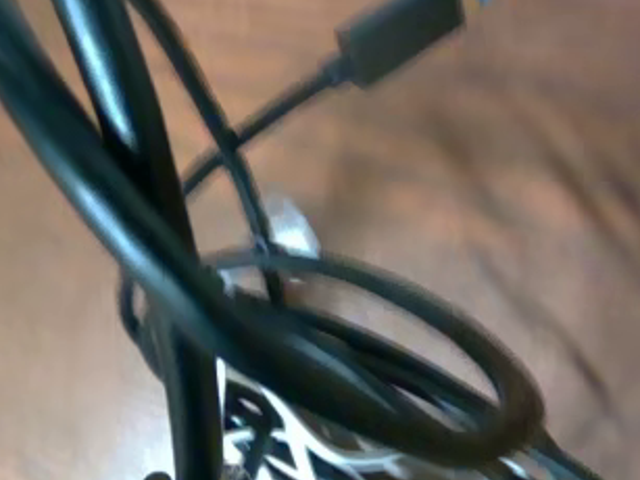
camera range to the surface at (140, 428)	274 mm
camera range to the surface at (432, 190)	254 mm
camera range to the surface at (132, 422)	276 mm
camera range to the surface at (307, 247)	262 mm
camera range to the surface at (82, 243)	289 mm
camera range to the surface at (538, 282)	243 mm
